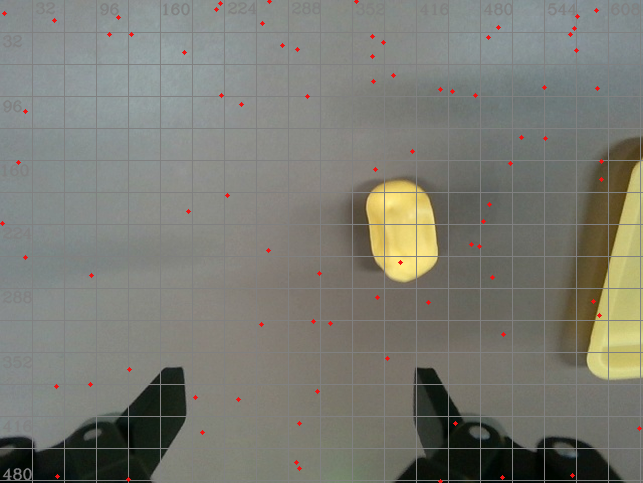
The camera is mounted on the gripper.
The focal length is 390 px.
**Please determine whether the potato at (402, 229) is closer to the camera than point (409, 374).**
yes

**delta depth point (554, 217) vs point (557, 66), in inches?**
1.9 in

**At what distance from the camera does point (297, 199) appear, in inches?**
13.7 in

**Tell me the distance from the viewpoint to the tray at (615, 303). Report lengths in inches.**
15.7 in

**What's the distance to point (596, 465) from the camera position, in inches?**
3.6 in

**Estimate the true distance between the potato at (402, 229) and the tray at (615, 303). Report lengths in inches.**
10.4 in

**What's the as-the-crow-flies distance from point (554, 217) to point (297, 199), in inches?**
9.4 in

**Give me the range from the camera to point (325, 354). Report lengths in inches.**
16.3 in

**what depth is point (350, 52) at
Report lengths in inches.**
11.9 in

